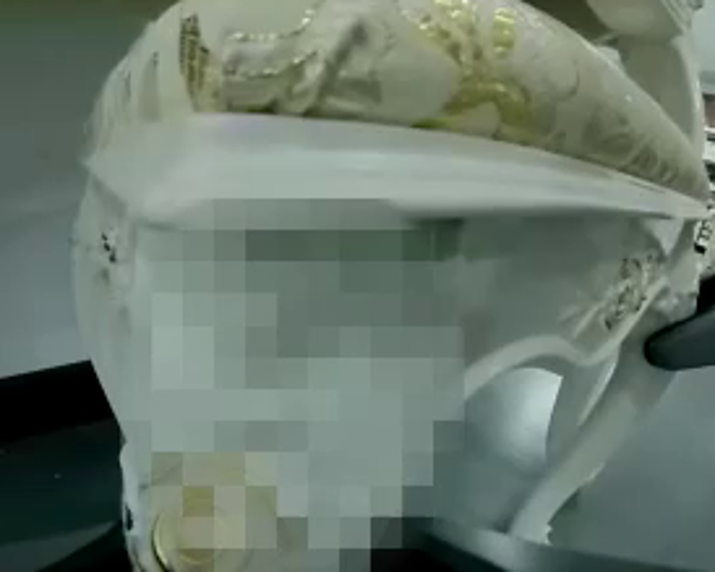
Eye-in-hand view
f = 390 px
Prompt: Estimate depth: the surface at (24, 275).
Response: That's 0.339 m.

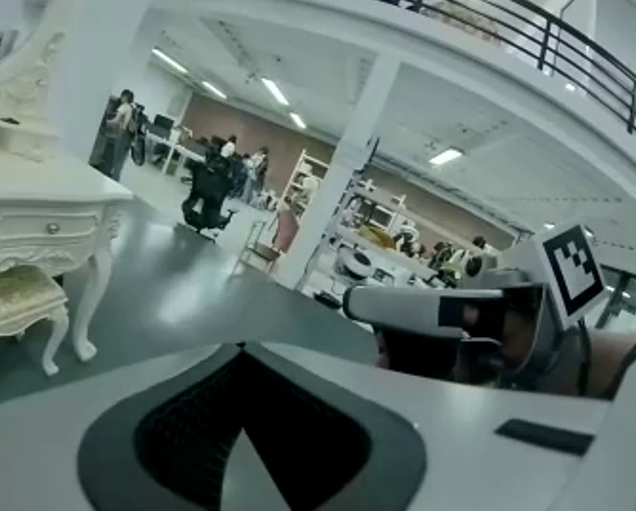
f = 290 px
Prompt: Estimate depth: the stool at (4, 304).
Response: That's 0.459 m.

